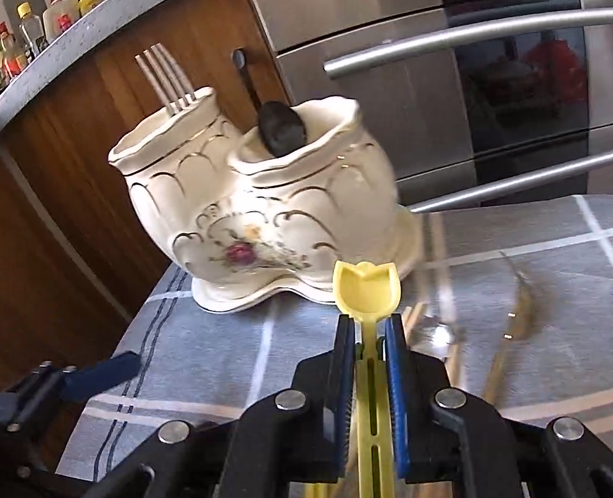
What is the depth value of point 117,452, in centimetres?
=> roughly 22.8 centimetres
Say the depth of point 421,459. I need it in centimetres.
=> roughly 6.4 centimetres
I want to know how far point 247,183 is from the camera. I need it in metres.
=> roughly 0.205 metres
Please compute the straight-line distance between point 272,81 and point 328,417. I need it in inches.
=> roughly 16.0 inches
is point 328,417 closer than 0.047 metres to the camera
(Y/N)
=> N
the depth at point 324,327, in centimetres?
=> roughly 24.9 centimetres
